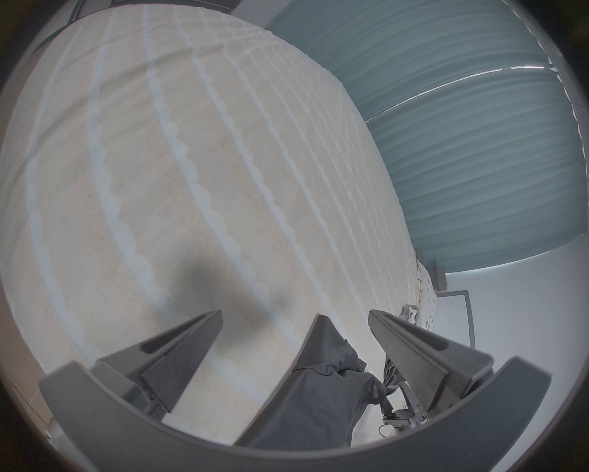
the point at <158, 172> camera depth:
0.110 m
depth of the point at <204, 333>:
0.070 m
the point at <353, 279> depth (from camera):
0.302 m
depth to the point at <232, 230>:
0.154 m
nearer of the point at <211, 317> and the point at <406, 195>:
The point at <211, 317>
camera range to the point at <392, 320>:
0.071 m
